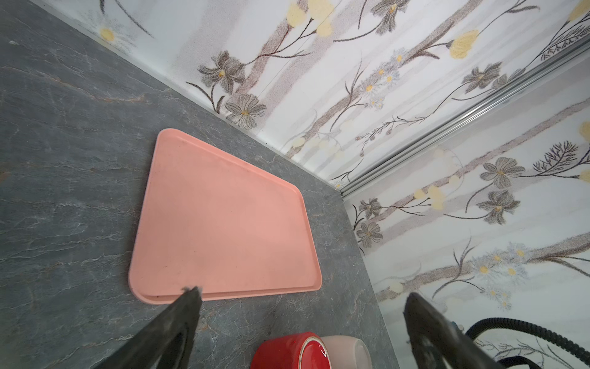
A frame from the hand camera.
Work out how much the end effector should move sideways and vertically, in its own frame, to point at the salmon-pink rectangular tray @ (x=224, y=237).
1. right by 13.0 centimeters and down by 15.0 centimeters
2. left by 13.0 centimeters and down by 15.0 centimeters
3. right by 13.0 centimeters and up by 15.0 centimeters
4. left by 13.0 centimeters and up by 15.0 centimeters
2
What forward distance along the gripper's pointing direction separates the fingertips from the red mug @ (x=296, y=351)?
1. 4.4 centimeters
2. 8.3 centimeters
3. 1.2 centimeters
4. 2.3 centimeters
2
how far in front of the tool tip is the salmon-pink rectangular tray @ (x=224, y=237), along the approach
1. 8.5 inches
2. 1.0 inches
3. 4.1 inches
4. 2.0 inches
1
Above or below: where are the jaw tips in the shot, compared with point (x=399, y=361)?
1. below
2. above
2
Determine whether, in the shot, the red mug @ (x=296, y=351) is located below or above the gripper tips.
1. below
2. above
1
